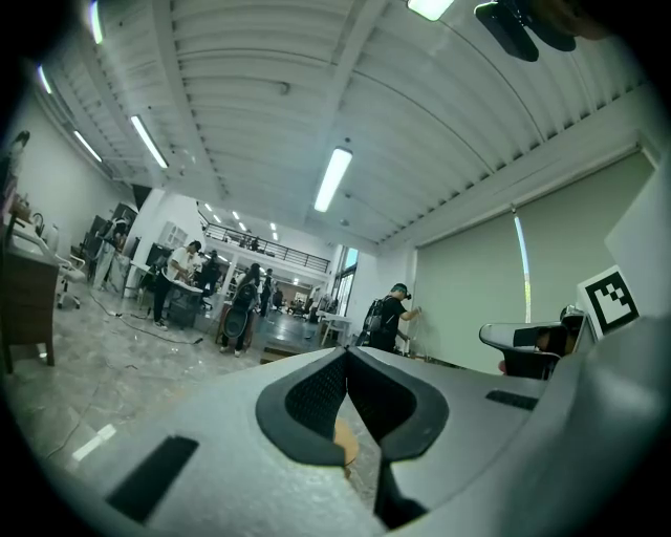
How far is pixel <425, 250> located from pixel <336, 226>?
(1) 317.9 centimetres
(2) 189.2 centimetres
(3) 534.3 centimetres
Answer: (2)
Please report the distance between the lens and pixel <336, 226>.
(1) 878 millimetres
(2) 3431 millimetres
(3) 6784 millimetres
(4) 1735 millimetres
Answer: (2)
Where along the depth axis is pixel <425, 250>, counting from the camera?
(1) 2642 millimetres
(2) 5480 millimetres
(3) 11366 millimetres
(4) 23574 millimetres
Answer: (1)
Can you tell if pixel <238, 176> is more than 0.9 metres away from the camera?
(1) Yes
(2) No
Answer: (1)
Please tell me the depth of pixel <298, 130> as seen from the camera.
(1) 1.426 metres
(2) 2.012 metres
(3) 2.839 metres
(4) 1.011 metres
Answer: (1)
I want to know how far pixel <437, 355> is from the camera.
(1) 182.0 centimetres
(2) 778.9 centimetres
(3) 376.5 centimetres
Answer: (1)
